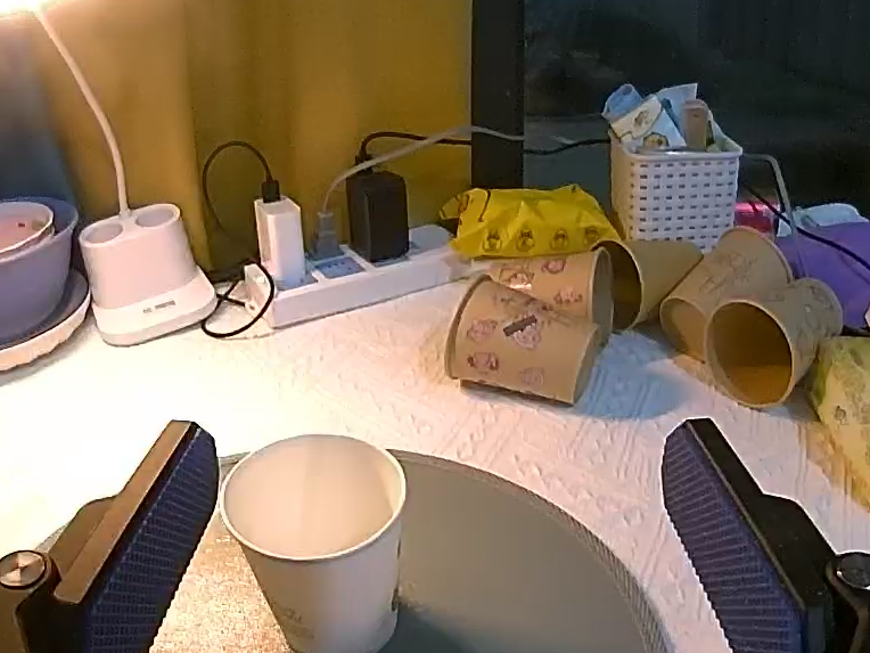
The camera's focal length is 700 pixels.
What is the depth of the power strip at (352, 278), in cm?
58.8
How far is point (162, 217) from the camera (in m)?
0.56
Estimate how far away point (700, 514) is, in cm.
9.9
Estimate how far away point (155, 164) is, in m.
0.55
